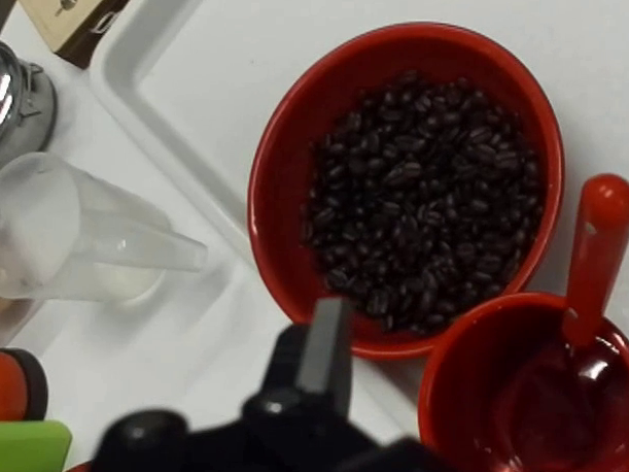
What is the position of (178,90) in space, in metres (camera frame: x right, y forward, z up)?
(-0.088, 0.511, 0.096)

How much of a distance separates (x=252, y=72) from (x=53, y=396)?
0.247 m

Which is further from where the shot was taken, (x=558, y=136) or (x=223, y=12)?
(x=223, y=12)

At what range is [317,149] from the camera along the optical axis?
1.357 feet

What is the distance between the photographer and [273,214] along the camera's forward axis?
40.1cm

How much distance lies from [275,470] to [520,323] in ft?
0.754

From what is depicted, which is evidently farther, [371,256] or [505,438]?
[371,256]

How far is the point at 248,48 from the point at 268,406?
40.2cm

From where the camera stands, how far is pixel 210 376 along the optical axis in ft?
1.496

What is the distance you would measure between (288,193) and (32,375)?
0.749ft

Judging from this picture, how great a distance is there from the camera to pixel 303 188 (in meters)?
0.415

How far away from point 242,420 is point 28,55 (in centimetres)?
54.5

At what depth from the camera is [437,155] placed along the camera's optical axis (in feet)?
1.245

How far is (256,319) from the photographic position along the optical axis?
446 millimetres

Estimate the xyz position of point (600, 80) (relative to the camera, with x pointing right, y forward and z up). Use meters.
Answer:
(0.144, 0.367, 0.078)

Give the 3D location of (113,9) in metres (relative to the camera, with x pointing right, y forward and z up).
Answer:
(-0.134, 0.534, 0.153)

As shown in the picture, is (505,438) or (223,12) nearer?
(505,438)

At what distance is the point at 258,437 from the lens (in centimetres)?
11.0

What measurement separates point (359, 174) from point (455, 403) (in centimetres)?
13.6

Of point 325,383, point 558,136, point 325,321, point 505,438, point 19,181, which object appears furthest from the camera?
point 19,181

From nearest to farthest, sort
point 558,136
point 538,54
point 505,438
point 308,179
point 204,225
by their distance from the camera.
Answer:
point 558,136 < point 505,438 < point 538,54 < point 308,179 < point 204,225

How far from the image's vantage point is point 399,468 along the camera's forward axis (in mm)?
93

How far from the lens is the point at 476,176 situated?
363 millimetres
